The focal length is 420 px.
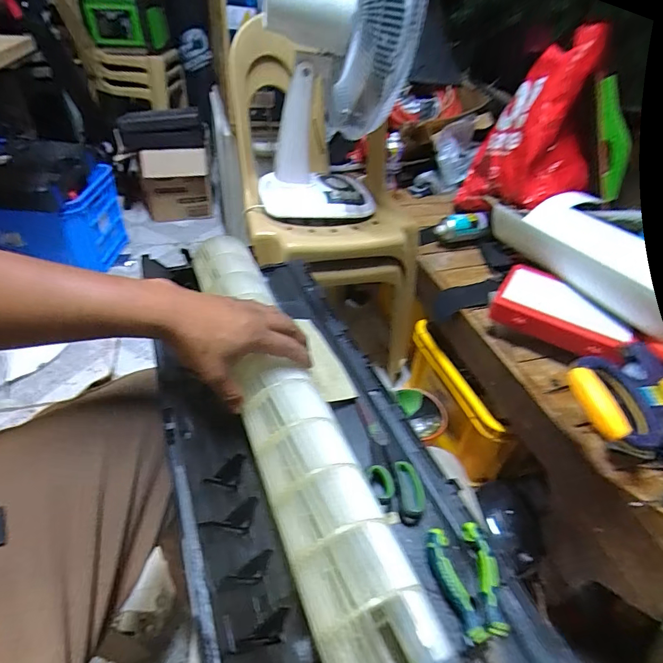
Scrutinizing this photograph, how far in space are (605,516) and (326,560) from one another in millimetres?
476

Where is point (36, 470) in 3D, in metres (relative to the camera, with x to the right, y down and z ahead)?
(-0.277, 0.131, 0.395)

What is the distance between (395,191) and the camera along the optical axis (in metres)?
1.32

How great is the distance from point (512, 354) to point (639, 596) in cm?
38.5

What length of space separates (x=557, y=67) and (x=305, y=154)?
63.4 cm

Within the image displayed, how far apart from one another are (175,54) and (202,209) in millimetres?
835

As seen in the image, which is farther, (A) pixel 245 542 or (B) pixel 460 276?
(B) pixel 460 276

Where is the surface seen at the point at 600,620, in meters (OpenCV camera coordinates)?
(0.503, 0.540, 0.785)

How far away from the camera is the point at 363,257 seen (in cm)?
90.7

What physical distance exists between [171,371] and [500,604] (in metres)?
0.42

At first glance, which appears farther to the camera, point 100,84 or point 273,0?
point 100,84

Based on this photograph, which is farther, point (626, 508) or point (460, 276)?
point (460, 276)

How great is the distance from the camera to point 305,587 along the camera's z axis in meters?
0.34

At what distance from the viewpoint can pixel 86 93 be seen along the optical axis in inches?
75.66

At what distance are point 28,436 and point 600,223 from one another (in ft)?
3.36

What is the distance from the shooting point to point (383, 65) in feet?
2.34

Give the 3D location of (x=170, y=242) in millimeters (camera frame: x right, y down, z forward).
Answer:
(-681, -377, 1779)

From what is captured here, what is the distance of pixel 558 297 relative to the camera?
773 mm

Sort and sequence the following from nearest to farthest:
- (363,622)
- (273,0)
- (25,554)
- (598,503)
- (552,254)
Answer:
(363,622) → (25,554) → (598,503) → (273,0) → (552,254)

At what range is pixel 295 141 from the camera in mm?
1181

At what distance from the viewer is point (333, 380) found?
57.9cm

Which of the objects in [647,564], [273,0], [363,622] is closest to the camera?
[363,622]

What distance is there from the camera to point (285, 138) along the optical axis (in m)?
1.20
